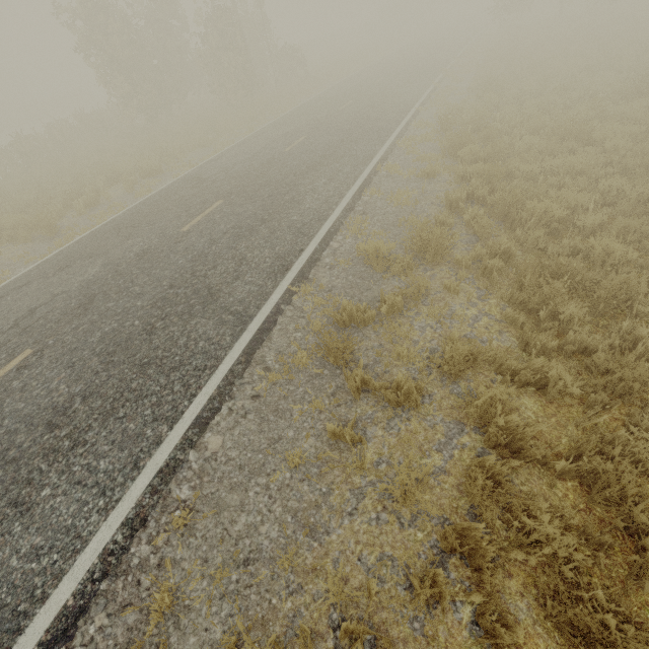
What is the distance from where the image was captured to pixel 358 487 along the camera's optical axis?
3.41 meters

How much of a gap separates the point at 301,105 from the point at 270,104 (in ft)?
10.7

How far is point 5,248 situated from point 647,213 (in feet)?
53.6

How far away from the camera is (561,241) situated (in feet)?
20.1

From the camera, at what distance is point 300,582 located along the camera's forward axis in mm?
2904

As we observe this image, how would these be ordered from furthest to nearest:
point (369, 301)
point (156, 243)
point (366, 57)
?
1. point (366, 57)
2. point (156, 243)
3. point (369, 301)

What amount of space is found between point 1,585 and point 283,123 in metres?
17.5

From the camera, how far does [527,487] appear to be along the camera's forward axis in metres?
3.28

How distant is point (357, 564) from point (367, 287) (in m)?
4.06

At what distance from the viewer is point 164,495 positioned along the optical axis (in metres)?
3.63

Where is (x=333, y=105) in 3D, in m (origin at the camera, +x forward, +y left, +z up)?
(16.47, -0.44, 11.09)

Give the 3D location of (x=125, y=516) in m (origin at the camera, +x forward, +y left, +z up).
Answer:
(3.43, 2.10, -2.03)

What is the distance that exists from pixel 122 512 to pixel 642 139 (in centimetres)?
1342

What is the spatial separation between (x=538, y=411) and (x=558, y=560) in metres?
1.65

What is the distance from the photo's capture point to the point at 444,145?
31.3ft

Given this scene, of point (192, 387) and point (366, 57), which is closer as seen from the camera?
point (192, 387)

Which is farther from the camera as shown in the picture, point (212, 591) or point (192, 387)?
point (192, 387)

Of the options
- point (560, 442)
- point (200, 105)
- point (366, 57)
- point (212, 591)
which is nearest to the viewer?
point (212, 591)

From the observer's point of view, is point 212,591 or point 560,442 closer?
point 212,591

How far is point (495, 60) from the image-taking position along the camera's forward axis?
18047 millimetres

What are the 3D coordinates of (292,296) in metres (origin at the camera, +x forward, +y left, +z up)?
(5.88, 0.58, 0.51)

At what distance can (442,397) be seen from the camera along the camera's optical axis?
158 inches
